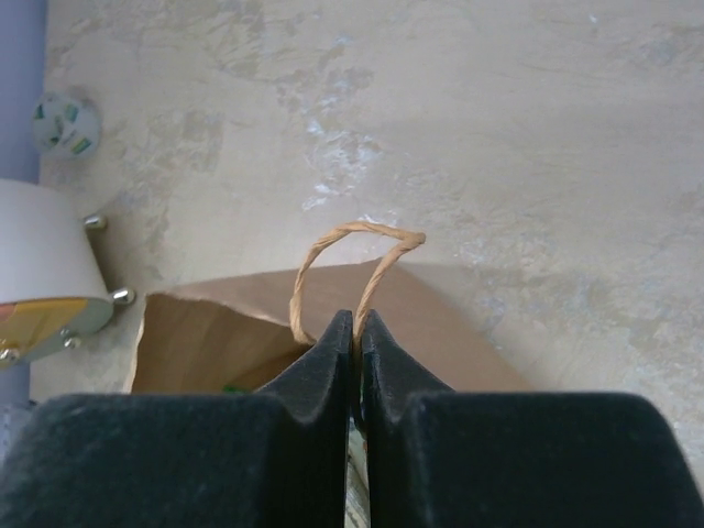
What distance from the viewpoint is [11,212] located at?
0.508 m

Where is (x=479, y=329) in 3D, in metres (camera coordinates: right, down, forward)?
(0.121, 0.060, 0.438)

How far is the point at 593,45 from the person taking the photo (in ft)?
1.281

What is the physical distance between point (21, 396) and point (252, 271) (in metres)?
0.568

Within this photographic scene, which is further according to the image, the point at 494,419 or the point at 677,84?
the point at 677,84

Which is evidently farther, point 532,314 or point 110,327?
point 110,327

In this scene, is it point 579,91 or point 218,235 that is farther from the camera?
point 218,235

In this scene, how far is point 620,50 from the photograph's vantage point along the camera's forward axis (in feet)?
1.252

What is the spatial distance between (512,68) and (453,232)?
16.9 cm

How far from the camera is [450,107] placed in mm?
444

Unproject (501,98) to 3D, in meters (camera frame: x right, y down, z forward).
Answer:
(0.140, -0.170, 0.424)

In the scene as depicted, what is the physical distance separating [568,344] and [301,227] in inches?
12.37

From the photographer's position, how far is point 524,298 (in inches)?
16.54

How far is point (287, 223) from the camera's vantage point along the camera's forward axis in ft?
1.730

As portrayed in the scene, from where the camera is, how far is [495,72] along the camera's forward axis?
0.426 metres

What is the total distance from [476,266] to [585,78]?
0.200 meters

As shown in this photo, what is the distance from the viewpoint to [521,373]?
1.387 ft
